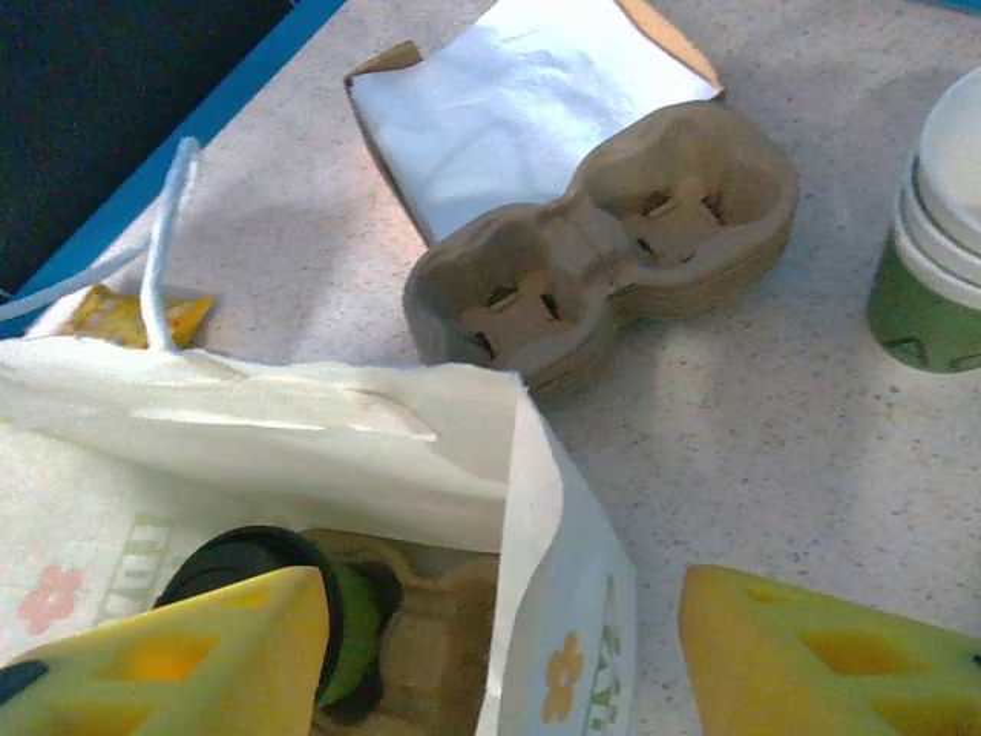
Operator: Suppose the paper bag located at (150, 483) gets nudged to the left in the picture; would it end up more centred?
Robot: no
Operator: If the gripper and the black lid located at (242, 552) were listed in the camera's left-to-right order, would the black lid located at (242, 552) come last?
Robot: no
